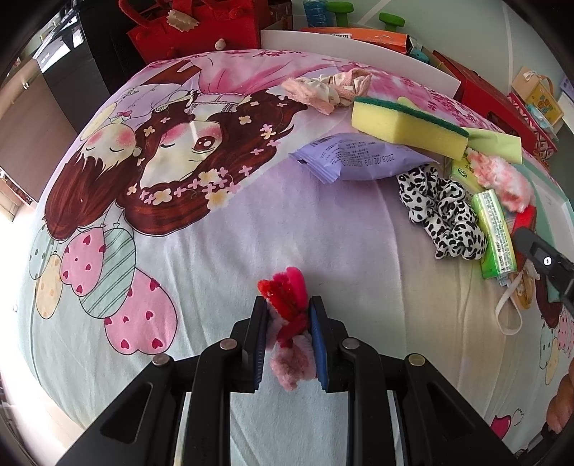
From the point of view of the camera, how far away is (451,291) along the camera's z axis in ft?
0.41

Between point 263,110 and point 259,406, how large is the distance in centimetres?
24.7

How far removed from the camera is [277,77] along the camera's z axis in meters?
0.23

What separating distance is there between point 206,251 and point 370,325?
0.11 meters

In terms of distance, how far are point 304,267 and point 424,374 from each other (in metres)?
0.09

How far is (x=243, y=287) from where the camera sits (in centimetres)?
12.7

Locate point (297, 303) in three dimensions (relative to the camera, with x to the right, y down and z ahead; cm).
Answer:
(0.6, 2.9, 10.8)

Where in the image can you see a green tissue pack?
(495,233)

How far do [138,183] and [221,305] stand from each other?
134 mm

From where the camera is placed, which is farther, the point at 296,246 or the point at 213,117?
the point at 213,117

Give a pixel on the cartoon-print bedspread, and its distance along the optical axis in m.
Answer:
[323,233], 0.140 m

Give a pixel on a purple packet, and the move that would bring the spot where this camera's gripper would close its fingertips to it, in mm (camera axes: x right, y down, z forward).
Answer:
(352, 158), offset (43, -92, 0)

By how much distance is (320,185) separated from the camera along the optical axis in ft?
0.50

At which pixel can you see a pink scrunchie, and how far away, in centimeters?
(323, 90), 16.7 centimeters

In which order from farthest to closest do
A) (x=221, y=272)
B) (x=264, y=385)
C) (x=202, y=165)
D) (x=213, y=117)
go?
(x=213, y=117)
(x=202, y=165)
(x=221, y=272)
(x=264, y=385)

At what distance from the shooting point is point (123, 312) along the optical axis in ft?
0.39

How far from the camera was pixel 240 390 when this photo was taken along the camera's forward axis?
2.56 inches

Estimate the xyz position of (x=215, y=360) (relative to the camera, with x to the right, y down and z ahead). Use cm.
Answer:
(-2.4, 3.9, 6.6)

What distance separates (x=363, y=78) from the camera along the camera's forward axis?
0.17 metres

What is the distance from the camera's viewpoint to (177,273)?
0.13 m

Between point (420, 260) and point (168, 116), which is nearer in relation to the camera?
point (420, 260)
